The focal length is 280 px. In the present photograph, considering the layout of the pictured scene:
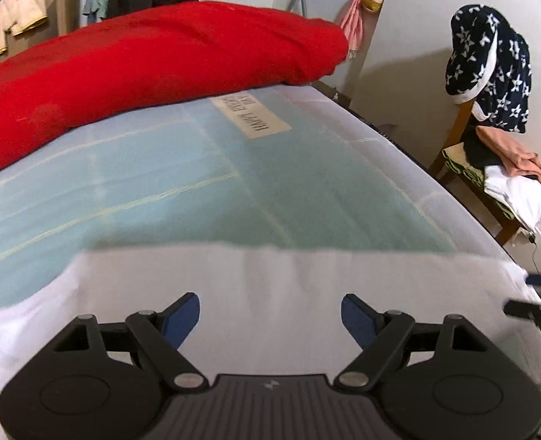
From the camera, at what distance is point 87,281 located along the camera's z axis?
0.194m

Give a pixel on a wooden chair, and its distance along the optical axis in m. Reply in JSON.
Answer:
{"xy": [459, 128], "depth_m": 0.755}

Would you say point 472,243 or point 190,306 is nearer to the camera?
point 190,306

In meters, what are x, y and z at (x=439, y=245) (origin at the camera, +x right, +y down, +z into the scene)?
(0.209, 0.029, 0.301)

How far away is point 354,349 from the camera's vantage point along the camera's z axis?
196 mm

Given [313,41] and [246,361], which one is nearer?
[246,361]

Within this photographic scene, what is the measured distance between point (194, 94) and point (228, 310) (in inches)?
14.15

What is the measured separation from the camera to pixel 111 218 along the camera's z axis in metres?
0.253

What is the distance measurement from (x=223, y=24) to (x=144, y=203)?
374 millimetres

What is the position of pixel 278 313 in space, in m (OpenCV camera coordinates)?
(0.007, 0.074, 0.215)

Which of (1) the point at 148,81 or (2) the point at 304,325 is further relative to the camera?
(1) the point at 148,81

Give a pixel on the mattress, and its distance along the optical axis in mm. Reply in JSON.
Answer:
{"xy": [236, 189], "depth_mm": 310}

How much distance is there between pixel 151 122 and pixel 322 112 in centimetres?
29.8

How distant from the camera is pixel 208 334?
19.1cm

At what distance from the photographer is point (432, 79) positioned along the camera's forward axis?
3.503ft

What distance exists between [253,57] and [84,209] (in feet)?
1.220

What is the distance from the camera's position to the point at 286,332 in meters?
0.204

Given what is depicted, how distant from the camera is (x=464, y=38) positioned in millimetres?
572

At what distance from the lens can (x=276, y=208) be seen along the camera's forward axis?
30.0cm
